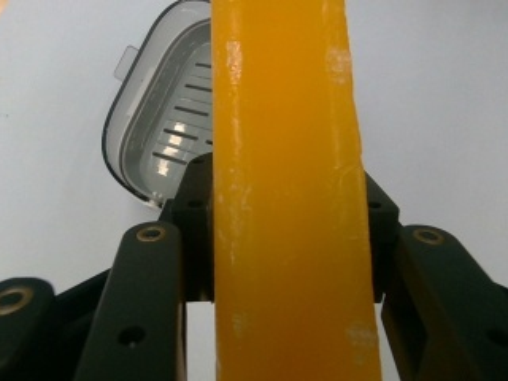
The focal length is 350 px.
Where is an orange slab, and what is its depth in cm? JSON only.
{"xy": [288, 199], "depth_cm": 7.4}
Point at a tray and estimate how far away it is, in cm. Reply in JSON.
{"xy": [165, 135], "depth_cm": 20.9}
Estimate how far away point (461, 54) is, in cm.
24.9
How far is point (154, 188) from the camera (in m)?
0.193
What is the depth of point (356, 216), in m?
0.073
